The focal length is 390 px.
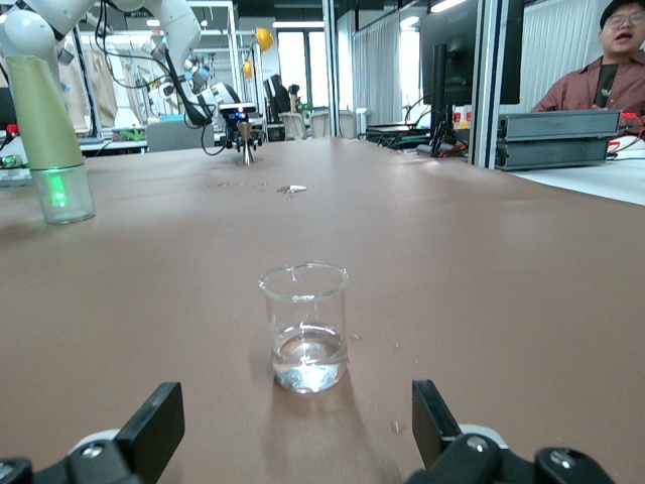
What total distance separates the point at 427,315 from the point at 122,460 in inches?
9.08

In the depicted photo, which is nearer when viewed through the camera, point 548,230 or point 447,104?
point 548,230

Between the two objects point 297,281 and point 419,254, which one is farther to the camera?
point 419,254

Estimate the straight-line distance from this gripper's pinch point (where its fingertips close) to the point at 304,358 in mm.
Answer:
52

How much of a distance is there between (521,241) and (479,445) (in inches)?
14.61

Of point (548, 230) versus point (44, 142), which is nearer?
point (548, 230)

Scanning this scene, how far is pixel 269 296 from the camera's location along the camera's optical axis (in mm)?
208

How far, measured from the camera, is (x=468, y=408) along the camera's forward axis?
0.202m

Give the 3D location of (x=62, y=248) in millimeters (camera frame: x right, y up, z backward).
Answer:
(-328, -6, -485)

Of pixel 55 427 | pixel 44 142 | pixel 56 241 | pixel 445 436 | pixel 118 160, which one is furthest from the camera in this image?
pixel 118 160

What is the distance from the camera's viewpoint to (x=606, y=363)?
229 millimetres

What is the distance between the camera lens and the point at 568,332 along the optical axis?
26.1 cm

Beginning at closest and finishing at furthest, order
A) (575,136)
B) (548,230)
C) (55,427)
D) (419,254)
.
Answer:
(55,427) → (419,254) → (548,230) → (575,136)

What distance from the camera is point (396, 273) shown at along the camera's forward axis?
364mm

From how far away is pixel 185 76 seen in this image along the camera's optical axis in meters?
1.176

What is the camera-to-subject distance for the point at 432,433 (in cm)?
12.2

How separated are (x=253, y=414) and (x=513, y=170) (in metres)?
0.843

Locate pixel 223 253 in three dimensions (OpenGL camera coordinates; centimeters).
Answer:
(-11.4, -1.1, -43.9)

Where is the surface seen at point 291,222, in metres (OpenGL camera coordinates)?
(-0.046, 0.030, -0.547)

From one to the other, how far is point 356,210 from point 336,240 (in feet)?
0.460

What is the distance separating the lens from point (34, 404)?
22.0cm

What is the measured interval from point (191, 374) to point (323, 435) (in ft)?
0.312

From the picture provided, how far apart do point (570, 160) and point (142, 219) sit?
35.06 inches

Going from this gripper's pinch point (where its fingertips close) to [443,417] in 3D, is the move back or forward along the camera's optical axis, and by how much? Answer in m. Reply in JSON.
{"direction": "back", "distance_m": 0.044}

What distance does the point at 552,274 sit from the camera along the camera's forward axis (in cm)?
34.5

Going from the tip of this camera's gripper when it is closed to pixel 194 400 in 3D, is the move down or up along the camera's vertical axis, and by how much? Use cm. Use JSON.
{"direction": "down", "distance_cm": 2.8}

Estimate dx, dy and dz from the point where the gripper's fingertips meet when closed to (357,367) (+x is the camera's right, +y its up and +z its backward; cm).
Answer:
(3.1, -1.6, -7.6)
